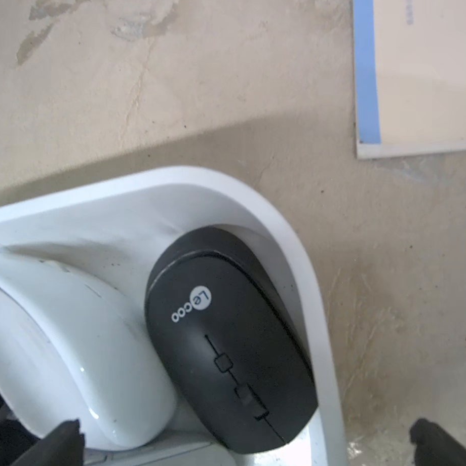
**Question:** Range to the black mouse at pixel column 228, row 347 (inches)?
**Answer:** Around 5.6 inches.

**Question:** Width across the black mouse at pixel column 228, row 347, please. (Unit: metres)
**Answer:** 0.058 metres, roughly.

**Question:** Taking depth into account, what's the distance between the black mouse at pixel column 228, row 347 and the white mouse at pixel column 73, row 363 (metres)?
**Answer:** It comes to 0.060 metres.

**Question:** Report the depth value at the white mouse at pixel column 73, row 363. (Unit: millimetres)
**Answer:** The camera is 129 millimetres from the white mouse at pixel column 73, row 363.

